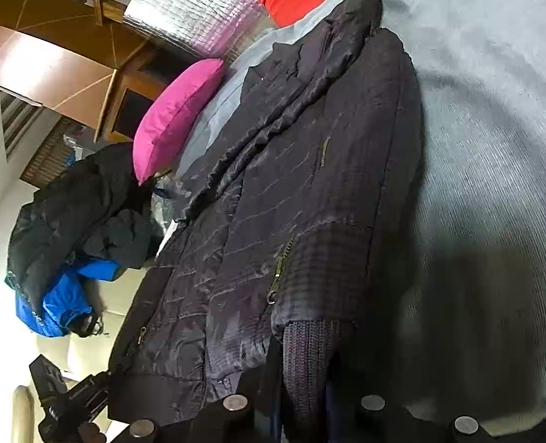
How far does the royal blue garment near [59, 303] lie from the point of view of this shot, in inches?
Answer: 27.4
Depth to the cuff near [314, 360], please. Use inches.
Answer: 3.8
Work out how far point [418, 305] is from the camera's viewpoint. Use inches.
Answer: 5.5
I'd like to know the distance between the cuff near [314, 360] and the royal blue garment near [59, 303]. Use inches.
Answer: 34.8
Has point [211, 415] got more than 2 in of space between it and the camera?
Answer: Yes
